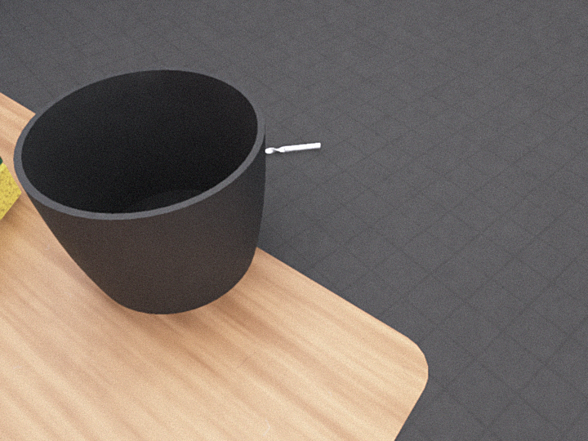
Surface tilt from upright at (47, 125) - 0°
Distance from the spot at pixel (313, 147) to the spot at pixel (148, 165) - 95 millimetres
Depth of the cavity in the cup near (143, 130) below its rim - 67 millimetres
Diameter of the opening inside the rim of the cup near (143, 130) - 88 millimetres
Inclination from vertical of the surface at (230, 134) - 4°
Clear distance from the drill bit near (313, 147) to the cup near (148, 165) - 31 millimetres
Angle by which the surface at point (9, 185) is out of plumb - 0°
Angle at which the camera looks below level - 48°
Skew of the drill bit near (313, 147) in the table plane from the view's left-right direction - 9°
